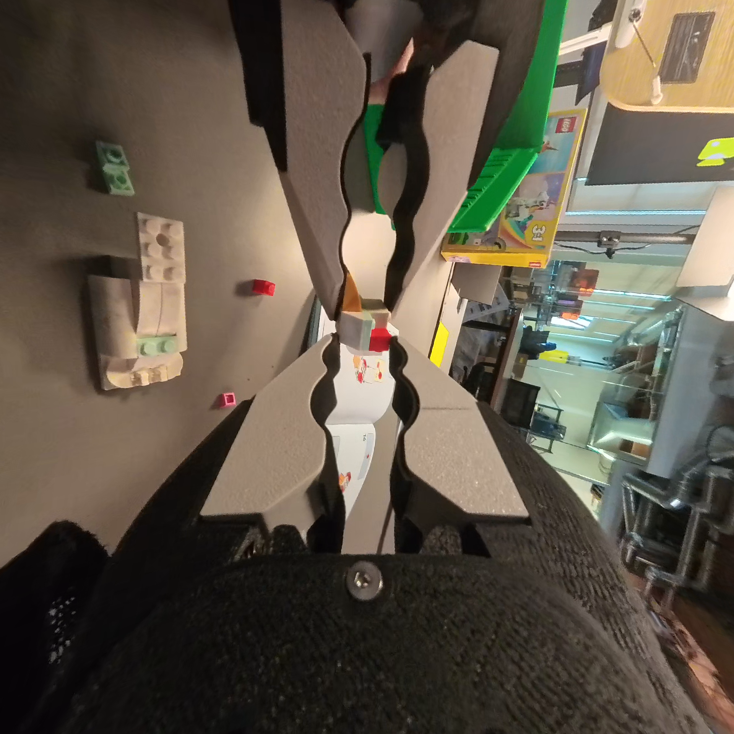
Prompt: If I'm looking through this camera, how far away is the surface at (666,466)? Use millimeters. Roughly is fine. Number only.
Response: 3837

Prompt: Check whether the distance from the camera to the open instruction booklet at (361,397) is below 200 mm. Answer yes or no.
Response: no

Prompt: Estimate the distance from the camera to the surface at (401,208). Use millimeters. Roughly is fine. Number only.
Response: 128

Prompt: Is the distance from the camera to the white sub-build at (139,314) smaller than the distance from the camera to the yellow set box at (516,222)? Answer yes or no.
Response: yes

